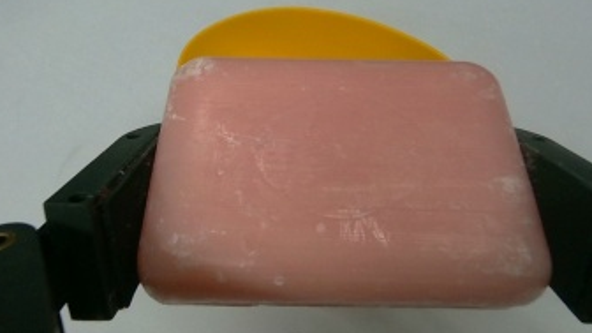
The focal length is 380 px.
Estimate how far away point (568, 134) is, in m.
0.178
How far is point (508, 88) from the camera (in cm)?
19.2
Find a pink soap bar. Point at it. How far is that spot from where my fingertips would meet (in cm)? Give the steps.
Where the fingertips would meet: at (327, 152), depth ≈ 11.2 cm
Pink soap bar: at (340, 196), depth ≈ 6.9 cm
Forward = object depth - fingertip depth = 6.9 - 11.2 = -4.3 cm
Right of the fingertips ≈ -0.1 cm
Down from the fingertips ≈ 0.5 cm
Distance = √(forward² + right² + down²) = √((-4.3)² + (-0.1)² + 0.5²) = 4.3 cm
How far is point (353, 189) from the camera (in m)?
0.070
